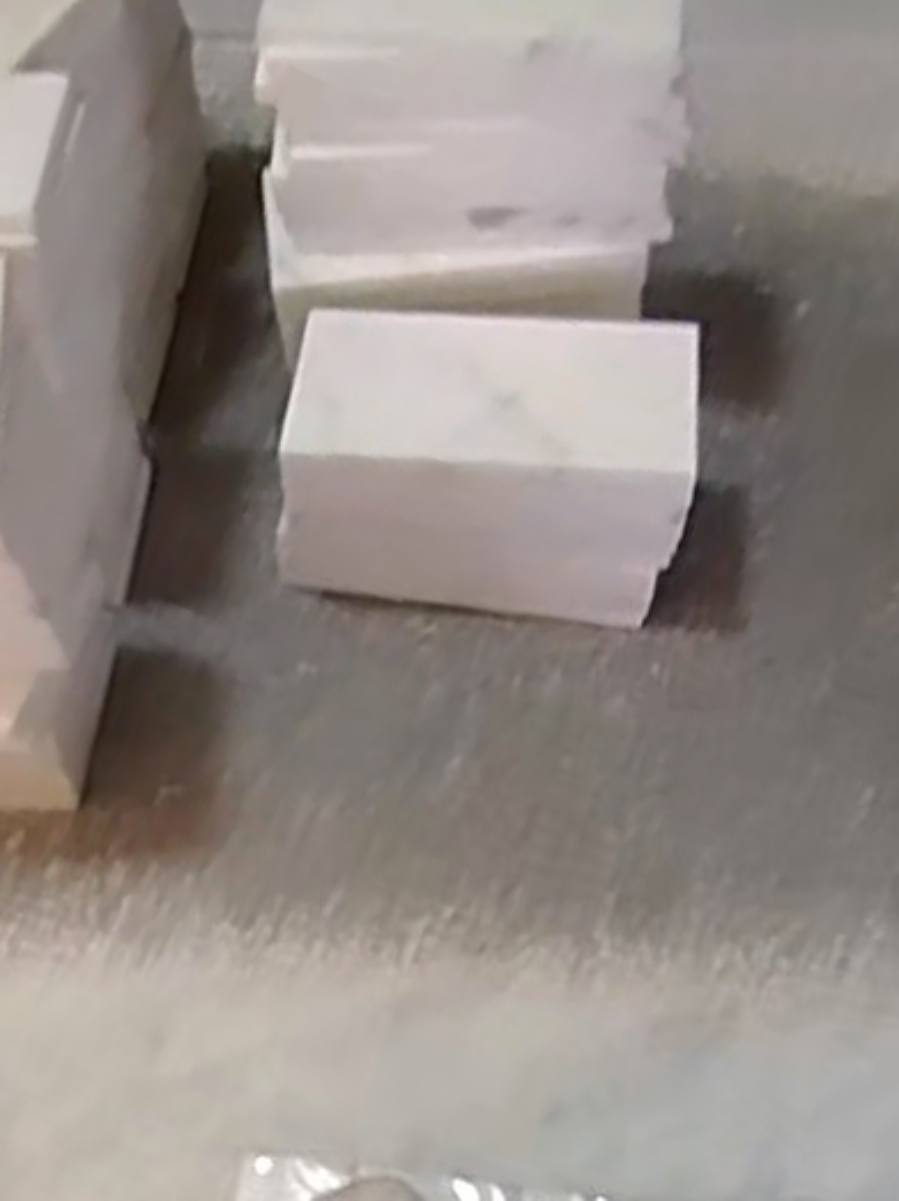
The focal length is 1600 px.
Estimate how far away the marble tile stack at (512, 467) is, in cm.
63.4
